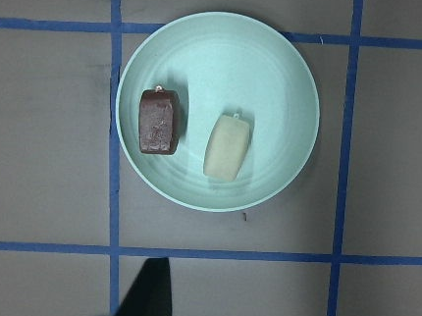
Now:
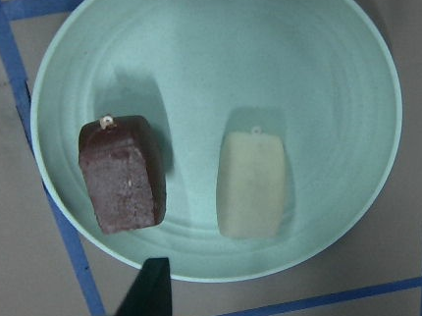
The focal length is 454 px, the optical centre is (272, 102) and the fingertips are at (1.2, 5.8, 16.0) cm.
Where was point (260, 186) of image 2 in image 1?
[230, 141]
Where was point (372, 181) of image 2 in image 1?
[298, 162]
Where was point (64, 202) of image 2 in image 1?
[122, 134]
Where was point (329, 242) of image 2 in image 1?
[266, 197]
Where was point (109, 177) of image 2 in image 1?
[152, 116]
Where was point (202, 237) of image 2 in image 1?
[191, 182]
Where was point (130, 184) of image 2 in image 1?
[161, 123]
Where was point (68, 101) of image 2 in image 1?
[139, 79]
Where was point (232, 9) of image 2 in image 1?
[236, 48]
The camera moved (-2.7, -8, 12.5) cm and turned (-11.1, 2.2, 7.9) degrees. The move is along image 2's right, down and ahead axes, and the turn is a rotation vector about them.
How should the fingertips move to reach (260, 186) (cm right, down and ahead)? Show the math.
Same point in image 1: (230, 141)
Lens distortion: small
With the camera's turn undone = (230, 141) rotated by (11.1, -2.2, -7.9) degrees = (212, 60)
Disparity in y = 60 − 186 = -126 px
Pixels from centre = 60 − 102 = -42 px
Depth = (focal length × move down − pixels from centre × move ahead) ÷ disparity = (454 × (-8) − (-42) × 12.5) ÷ (-126) = (-3632 − (-525)) ÷ (-126) = -3107 ÷ (-126) = 24.7 cm
Right of the camera = (x − centre x) × depth ÷ focal length = (260 − 272) × 24.7 ÷ 454 = -0.7 cm
Down from the camera = (y − centre y) × depth ÷ focal length = (186 − 102) × 24.7 ÷ 454 = 4.6 cm
Offset = (right, down, depth) − fingertips = (-0.7, 4.6, 24.7) − (1.2, 5.8, 16.0) = (-1.9, -1.2, 8.7) cm
Is that point where the fingertips would close? no
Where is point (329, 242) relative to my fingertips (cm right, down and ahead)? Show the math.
Same point in image 1: (266, 197)
Lens distortion: small
With the camera's turn undone = (266, 197) rotated by (11.1, -2.2, -7.9) degrees = (256, 109)
Disparity in y = 109 − 242 = -133 px
Pixels from centre = 109 − 102 = 7 px
Depth = (focal length × move down − pixels from centre × move ahead) ÷ disparity = (454 × (-8) − 7 × 12.5) ÷ (-133) = (-3632 − 87.5) ÷ (-133) = -3719.5 ÷ (-133) = 28.0 cm
Right of the camera = (x − centre x) × depth ÷ focal length = (329 − 272) × 28.0 ÷ 454 = 3.5 cm
Down from the camera = (y − centre y) × depth ÷ focal length = (242 − 102) × 28.0 ÷ 454 = 8.6 cm
Offset = (right, down, depth) − fingertips = (3.5, 8.6, 28.0) − (1.2, 5.8, 16.0) = (2.3, 2.8, 12.0) cm
Is that point where the fingertips would close? no
